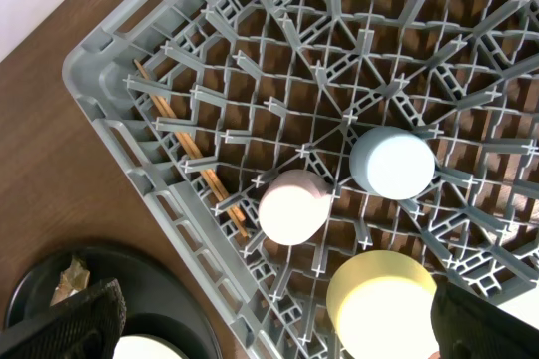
The light-blue cup at (x=392, y=160) has a width of 0.08 m.
